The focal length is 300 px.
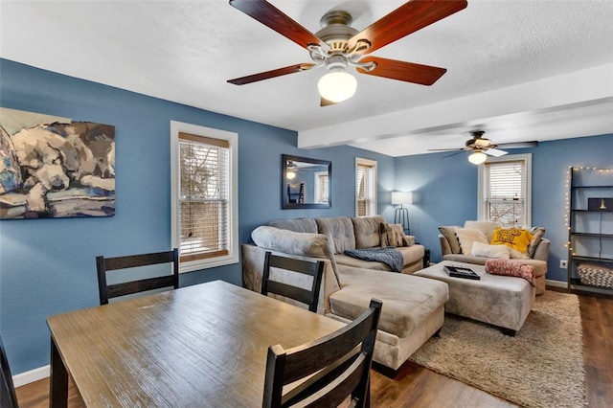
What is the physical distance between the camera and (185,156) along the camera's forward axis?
3211 mm

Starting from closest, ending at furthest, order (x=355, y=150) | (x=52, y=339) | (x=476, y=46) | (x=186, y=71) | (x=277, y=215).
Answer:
(x=52, y=339) → (x=476, y=46) → (x=186, y=71) → (x=277, y=215) → (x=355, y=150)

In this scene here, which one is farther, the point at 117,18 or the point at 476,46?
the point at 476,46

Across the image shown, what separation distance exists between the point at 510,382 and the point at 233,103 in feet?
11.1

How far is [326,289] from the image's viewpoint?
264cm

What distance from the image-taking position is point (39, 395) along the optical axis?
2.13m

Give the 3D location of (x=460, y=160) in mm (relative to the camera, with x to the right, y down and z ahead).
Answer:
(2997, -850, 5805)

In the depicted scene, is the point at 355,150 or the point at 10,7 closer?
the point at 10,7

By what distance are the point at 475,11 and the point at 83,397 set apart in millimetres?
2345

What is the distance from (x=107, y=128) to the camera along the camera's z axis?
102 inches

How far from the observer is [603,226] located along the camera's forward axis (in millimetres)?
4523

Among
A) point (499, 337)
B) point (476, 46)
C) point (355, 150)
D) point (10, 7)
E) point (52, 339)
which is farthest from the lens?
point (355, 150)

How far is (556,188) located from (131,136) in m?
6.06

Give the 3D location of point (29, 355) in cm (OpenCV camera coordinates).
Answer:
(-211, 115, 226)

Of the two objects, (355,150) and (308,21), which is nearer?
(308,21)

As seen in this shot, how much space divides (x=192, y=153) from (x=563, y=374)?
386 centimetres

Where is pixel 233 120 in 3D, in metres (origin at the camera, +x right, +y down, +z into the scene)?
(-0.88, -1.01, 3.59)

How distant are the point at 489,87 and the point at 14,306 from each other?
4179 millimetres

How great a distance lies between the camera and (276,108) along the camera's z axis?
3275mm

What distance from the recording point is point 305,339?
4.00ft

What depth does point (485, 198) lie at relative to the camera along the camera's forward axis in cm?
554

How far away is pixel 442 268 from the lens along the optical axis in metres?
3.75

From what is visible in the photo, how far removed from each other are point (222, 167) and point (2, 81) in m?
1.90
